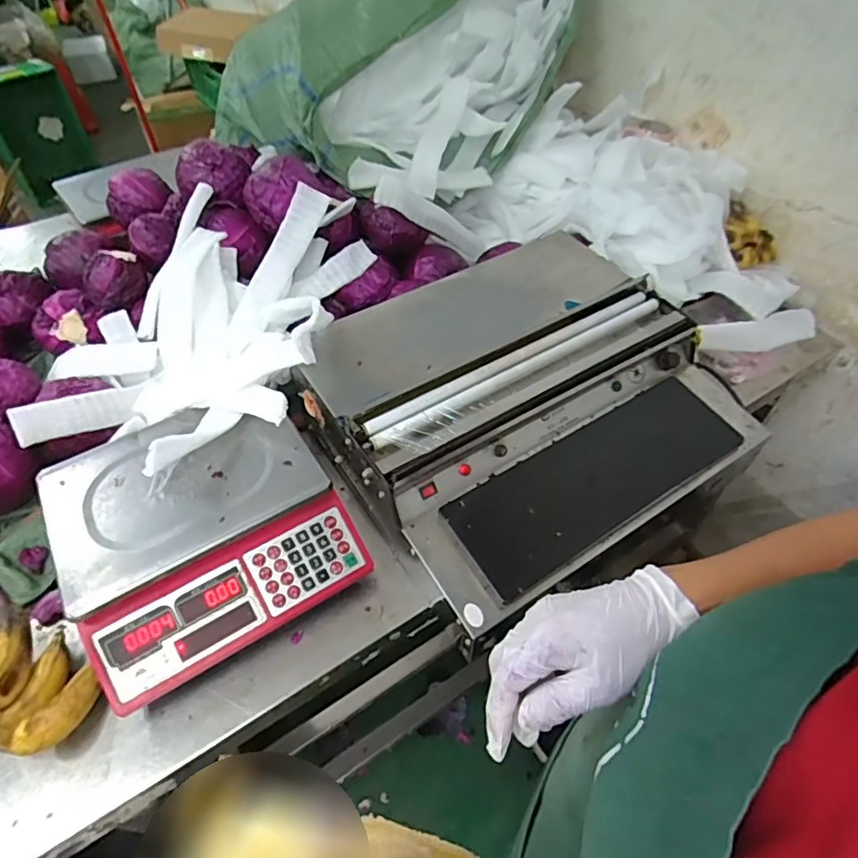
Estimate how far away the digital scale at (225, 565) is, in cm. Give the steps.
Edge pixels: (63, 612), (330, 479)
Physical size ≈ 35.5 cm
Size in the image = sqrt((330 - 63)^2 + (612 - 479)^2) = 298 px
Focal length ≈ 540 px
Depth = focal length * physical size / size in the image = 540 * 35.5 / 298 = 64.3 cm
